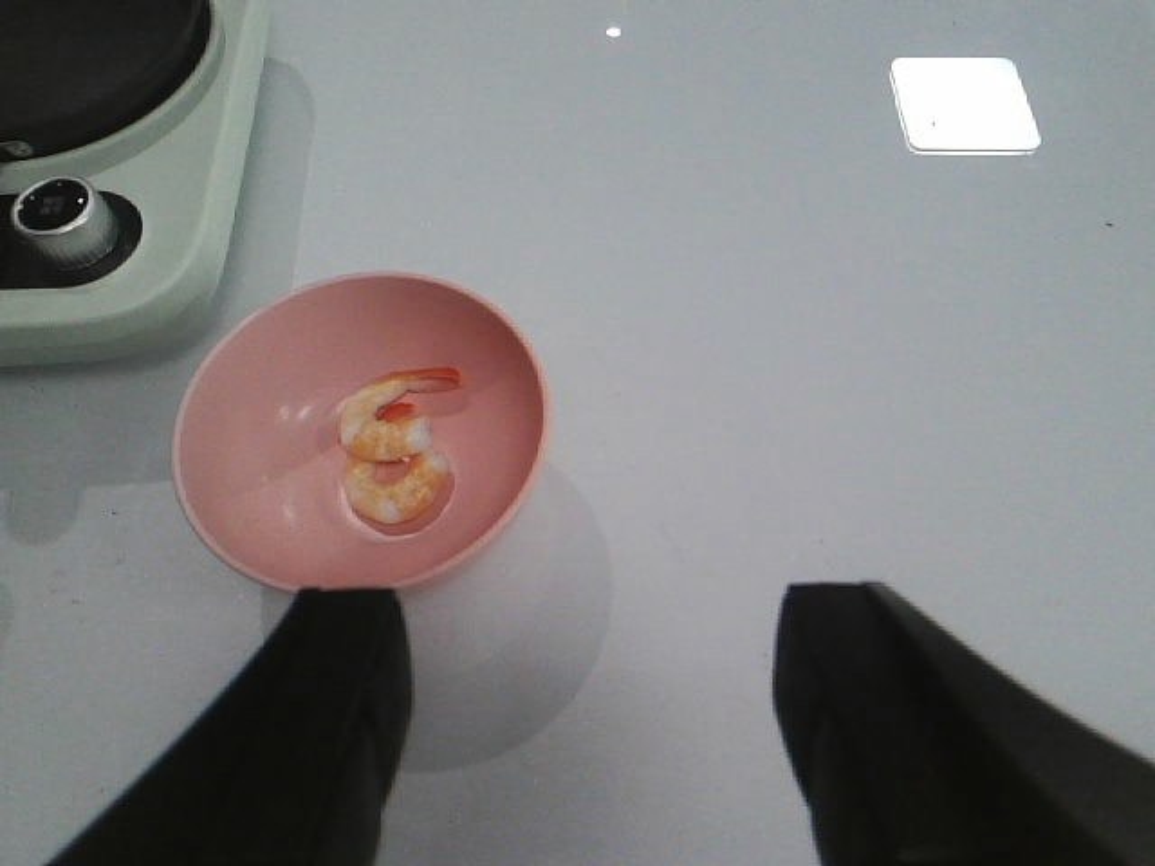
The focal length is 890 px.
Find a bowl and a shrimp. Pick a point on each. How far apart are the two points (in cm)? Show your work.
Bowl: at (258, 455), depth ≈ 34.8 cm
Shrimp: at (383, 432), depth ≈ 35.6 cm
Gap in the image plane ≈ 4.8 cm
Depth gap = 35.6 - 34.8 = 0.8 cm
Total distance = √(gap in the image plane² + depth gap²) = √(4.8² + 0.8²) = 4.9 cm
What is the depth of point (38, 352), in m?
0.36
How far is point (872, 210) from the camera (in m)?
0.45
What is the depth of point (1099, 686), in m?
0.33
